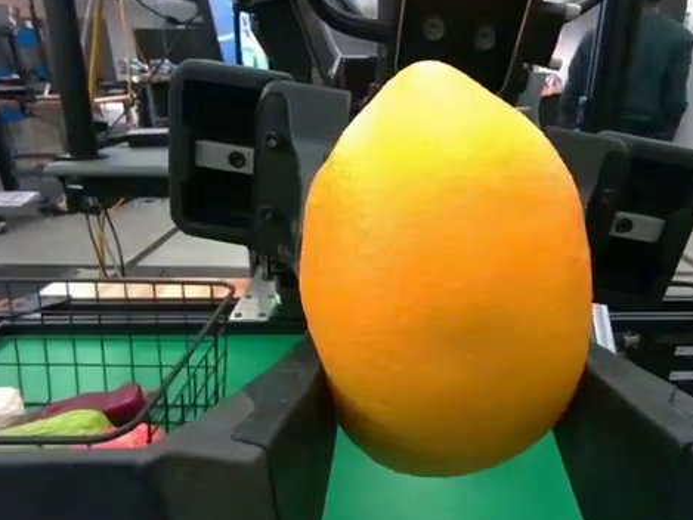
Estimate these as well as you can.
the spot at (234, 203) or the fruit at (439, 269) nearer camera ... fruit at (439, 269)
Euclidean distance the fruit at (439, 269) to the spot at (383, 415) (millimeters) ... 27
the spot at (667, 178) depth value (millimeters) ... 167
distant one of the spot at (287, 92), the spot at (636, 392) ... spot at (287, 92)
